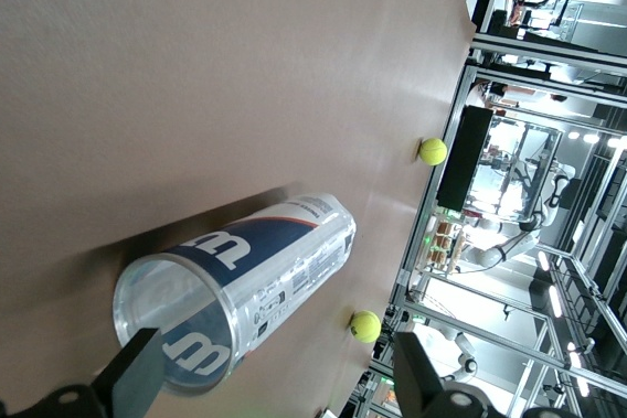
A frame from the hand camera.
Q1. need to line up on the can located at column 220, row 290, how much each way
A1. 31 millimetres to the left, 13 millimetres up

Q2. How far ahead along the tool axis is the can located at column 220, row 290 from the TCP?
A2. 43 millimetres

